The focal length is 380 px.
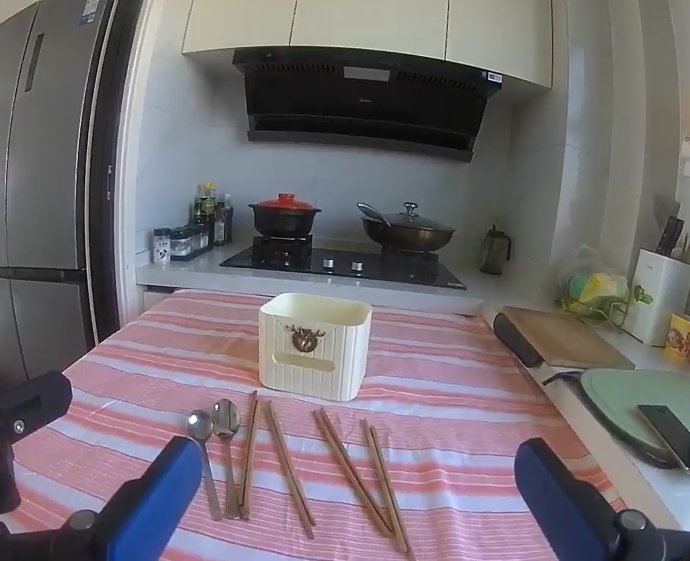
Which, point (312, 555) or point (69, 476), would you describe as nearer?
point (312, 555)

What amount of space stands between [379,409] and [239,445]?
0.716ft

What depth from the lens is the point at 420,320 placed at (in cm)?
96.0

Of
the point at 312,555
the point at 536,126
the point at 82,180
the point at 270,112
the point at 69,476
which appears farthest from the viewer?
the point at 270,112

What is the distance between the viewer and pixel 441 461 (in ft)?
1.416

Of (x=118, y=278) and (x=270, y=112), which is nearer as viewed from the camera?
(x=118, y=278)

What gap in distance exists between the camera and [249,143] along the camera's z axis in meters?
1.502

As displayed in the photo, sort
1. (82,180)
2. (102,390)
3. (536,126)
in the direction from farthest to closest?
(536,126) → (82,180) → (102,390)

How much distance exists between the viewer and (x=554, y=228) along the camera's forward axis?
104.8 centimetres

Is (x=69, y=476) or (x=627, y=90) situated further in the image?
(x=627, y=90)

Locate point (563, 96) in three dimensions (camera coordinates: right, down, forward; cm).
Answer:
(69.0, -62.1, 97.5)

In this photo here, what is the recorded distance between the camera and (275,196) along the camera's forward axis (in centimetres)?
154.9

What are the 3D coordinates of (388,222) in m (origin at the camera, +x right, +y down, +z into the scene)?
(0.131, -0.178, 1.152)

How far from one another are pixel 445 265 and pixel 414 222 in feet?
1.154

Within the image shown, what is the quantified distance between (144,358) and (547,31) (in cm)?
154.6

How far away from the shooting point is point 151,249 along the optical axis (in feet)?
3.662

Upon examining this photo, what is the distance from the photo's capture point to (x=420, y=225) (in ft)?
3.935

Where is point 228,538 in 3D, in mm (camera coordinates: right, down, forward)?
(-114, 240, 286)

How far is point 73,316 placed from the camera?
1.017 metres

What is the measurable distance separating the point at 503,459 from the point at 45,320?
4.635 ft

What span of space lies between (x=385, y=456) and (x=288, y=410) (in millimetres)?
161

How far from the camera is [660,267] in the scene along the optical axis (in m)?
0.754

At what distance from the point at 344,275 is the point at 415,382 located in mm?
536
